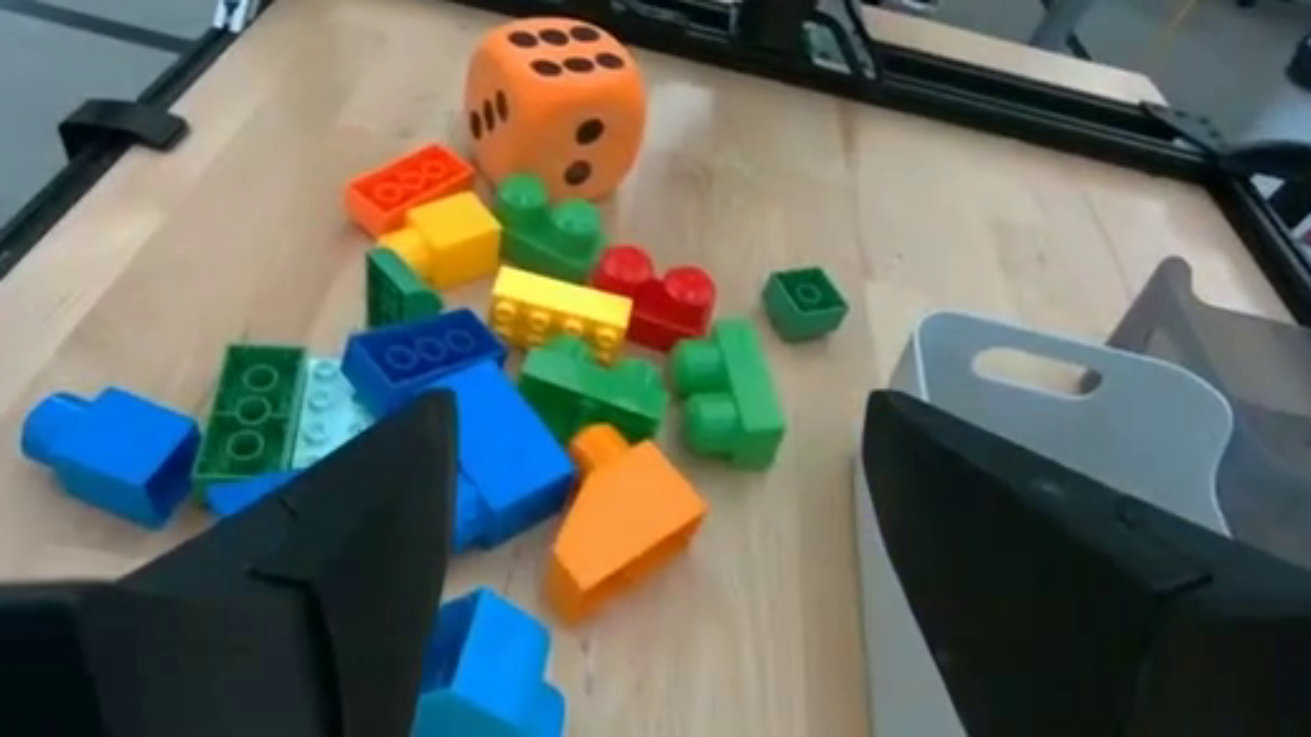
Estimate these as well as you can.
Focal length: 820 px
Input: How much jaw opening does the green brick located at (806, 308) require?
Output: Roughly 40 mm.
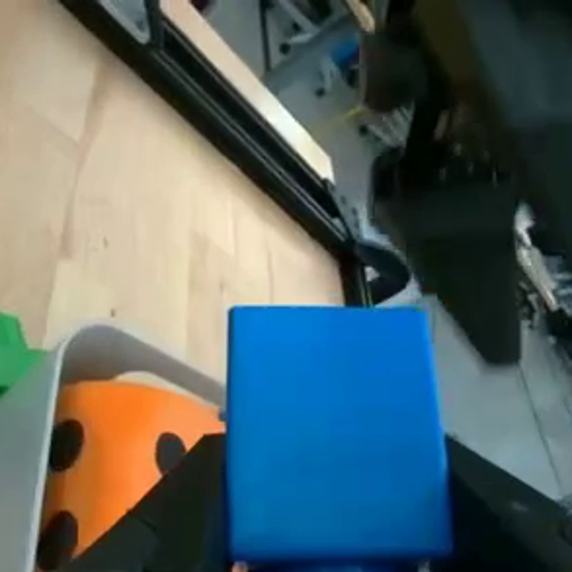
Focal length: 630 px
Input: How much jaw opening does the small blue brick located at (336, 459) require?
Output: Roughly 32 mm.
